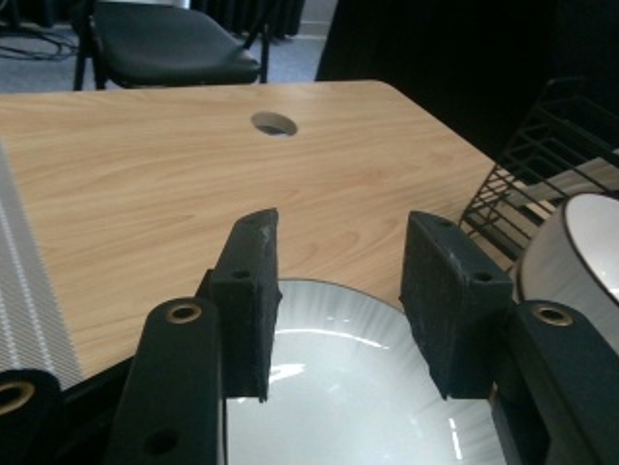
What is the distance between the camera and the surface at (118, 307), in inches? 9.4 in
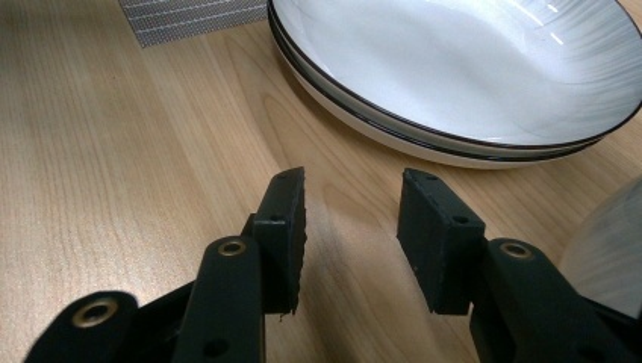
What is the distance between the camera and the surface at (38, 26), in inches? 6.8 in
